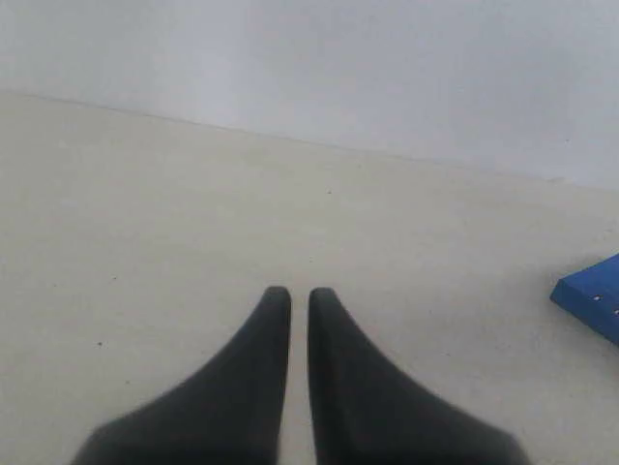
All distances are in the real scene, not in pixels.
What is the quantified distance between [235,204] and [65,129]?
0.848 ft

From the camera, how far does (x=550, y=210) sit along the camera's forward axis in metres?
0.596

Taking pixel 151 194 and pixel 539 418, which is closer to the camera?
pixel 539 418

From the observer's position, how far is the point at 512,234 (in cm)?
53.3

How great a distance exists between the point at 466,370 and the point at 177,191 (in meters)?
0.330

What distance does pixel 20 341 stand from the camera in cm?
32.2

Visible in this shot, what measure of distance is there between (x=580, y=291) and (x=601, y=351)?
5.2 cm

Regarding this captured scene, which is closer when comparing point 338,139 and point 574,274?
point 574,274

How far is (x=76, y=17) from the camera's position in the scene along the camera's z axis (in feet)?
1.926

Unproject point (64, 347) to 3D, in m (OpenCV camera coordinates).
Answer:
(-0.163, 0.091, 0.323)

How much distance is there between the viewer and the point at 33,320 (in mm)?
338

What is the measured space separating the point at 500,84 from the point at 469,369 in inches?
15.33

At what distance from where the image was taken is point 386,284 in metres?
0.428

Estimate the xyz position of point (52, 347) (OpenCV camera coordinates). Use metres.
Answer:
(-0.171, 0.091, 0.322)

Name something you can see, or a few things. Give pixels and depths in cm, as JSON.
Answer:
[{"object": "blue binder", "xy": [592, 295], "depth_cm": 41.7}]

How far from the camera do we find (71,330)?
33.6 cm

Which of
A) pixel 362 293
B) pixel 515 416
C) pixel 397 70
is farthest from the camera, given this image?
pixel 397 70

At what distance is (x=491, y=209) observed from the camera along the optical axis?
577 millimetres
